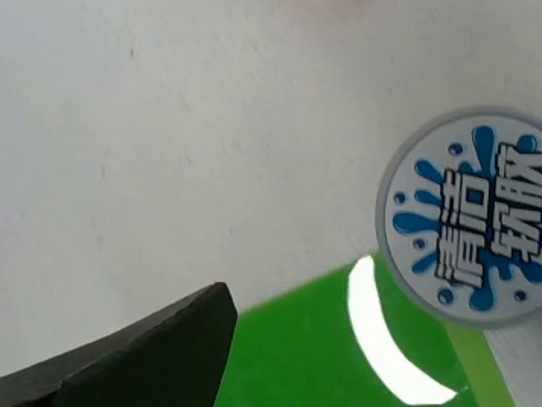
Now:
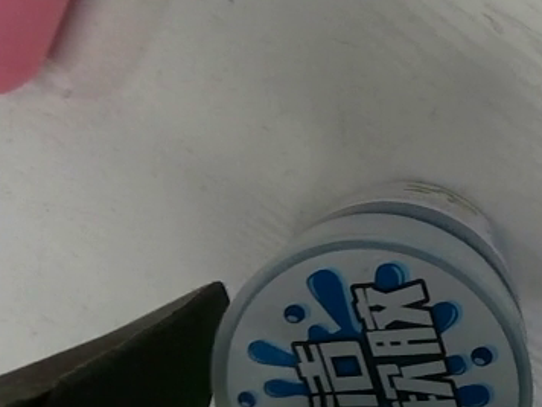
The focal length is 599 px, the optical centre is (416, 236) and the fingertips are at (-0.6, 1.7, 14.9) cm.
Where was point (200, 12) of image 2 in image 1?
out of view
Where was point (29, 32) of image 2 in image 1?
out of view
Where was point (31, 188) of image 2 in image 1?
[270, 49]
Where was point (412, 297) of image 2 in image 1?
[536, 162]
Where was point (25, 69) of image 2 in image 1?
out of view
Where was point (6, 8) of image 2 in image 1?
out of view
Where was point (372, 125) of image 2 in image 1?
[529, 86]
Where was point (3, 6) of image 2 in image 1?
out of view
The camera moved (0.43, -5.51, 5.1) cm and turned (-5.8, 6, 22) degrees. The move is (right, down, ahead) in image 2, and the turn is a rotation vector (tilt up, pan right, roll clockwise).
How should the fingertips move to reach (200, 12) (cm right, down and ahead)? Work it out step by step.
Match in image 1: out of view, so can't triangulate
Depth ≈ 17.1 cm
Right of the camera = (x - centre x) × depth / focal length = (200 - 416) × 17.1 / 599 = -6.2 cm
Down from the camera = (y - centre y) × depth / focal length = (12 - 236) × 17.1 / 599 = -6.4 cm
Offset = (right, down, depth) - fingertips = (-6.2, -6.4, 17.1) - (-0.6, 1.7, 14.9) = (-5.6, -8.1, 2.2) cm
Between the fingers? no
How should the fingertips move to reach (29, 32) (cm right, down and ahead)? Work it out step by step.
Match in image 1: out of view, so can't triangulate
Depth ≈ 15.5 cm
Right of the camera ≈ -10.2 cm
Down from the camera ≈ -5.3 cm
Offset = (right, down, depth) - fingertips = (-10.2, -5.3, 15.5) - (-0.6, 1.7, 14.9) = (-9.6, -7.0, 0.6) cm
Between the fingers? no
